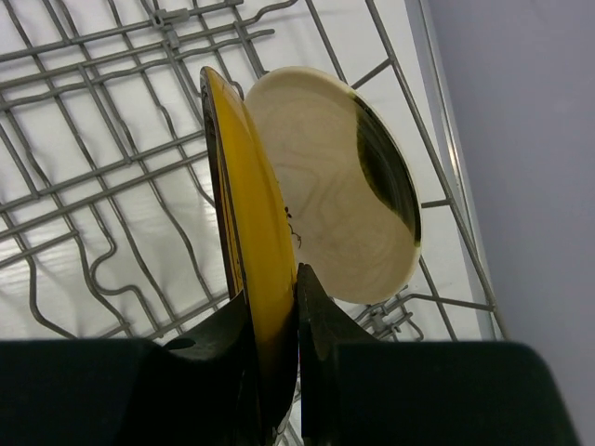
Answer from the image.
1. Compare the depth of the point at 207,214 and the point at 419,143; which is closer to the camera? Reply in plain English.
Closer: the point at 207,214
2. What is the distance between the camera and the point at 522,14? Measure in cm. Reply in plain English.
About 32.6 centimetres from the camera.
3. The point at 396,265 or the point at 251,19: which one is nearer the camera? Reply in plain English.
The point at 396,265 is nearer.
